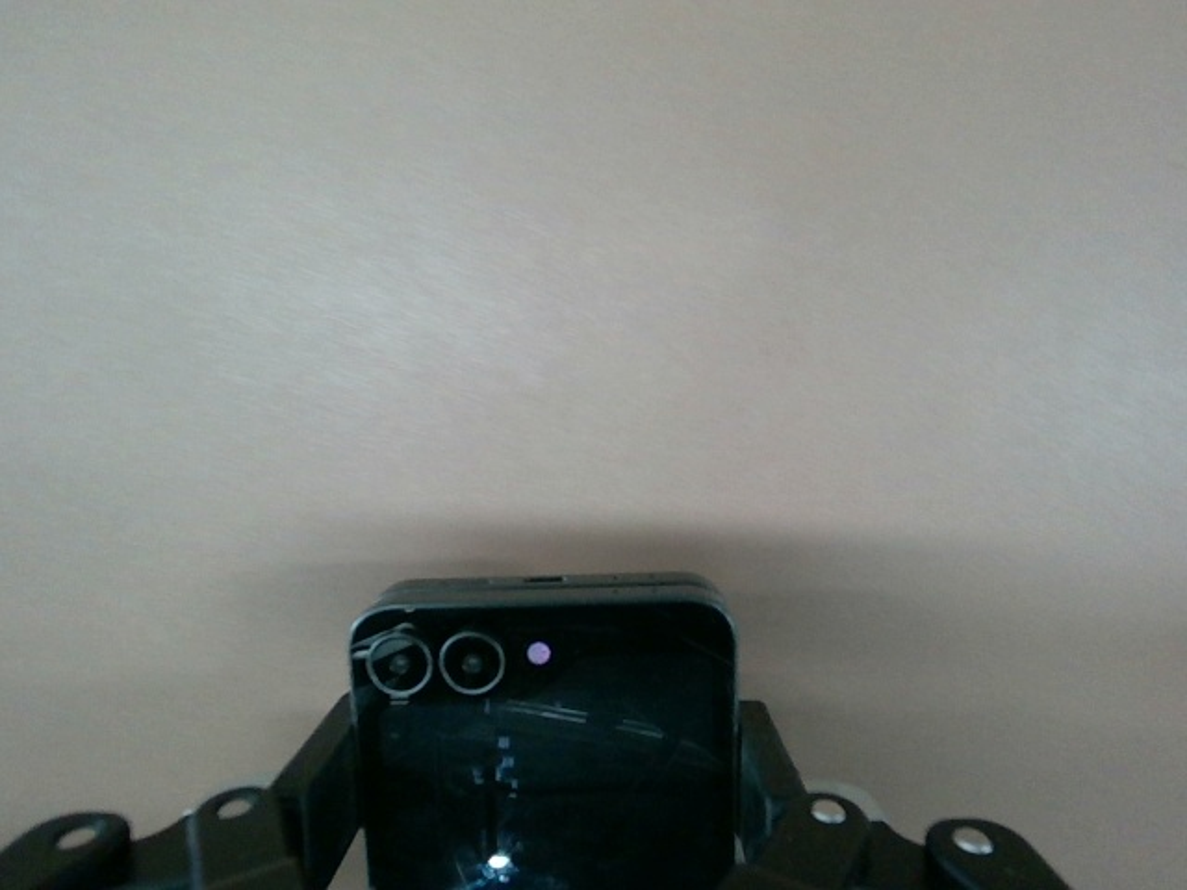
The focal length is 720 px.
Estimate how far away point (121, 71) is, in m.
0.177
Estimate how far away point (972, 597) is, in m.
0.197
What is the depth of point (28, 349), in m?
0.178
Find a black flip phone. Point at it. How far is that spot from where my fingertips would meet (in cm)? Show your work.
Where the fingertips would meet: pixel (554, 724), depth: about 16.4 cm
Black flip phone: pixel (546, 722), depth: about 12.8 cm
Forward = object depth - fingertip depth = 12.8 - 16.4 = -3.6 cm
Right of the fingertips: about 0.1 cm
Down from the fingertips: about -1.4 cm
Distance = sqrt(forward^2 + right^2 + down^2) = sqrt((-3.6)^2 + 0.1^2 + (-1.4)^2) = 3.9 cm
